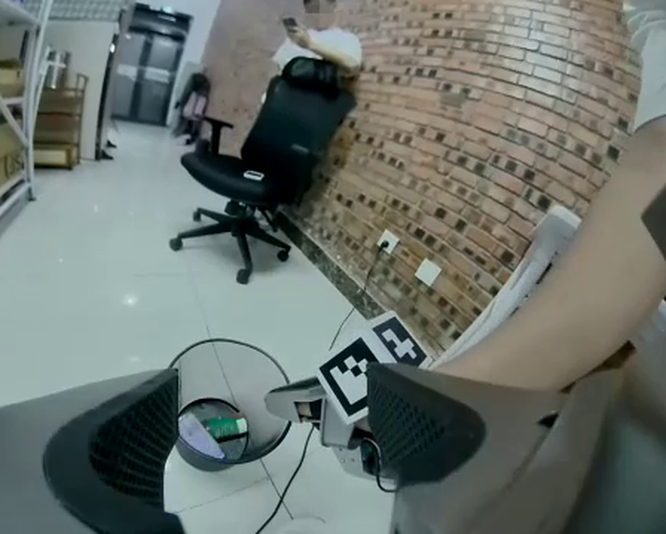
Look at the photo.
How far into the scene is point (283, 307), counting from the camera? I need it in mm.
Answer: 992
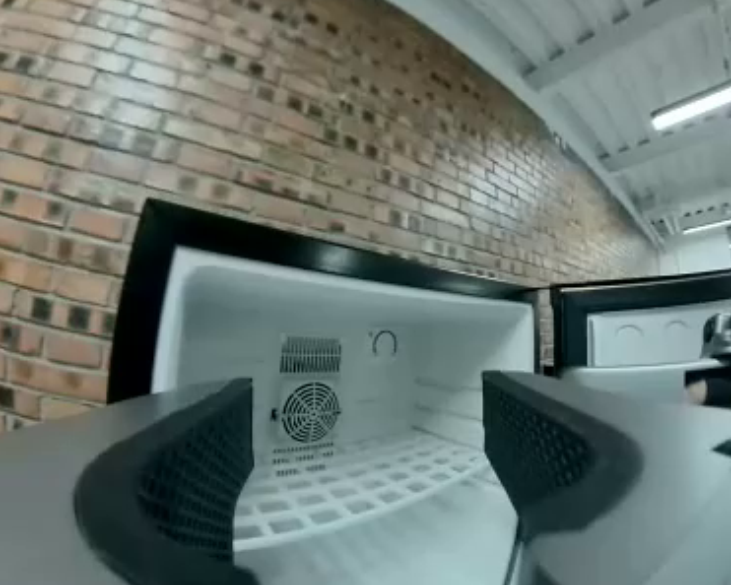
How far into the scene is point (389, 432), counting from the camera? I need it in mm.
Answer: 474
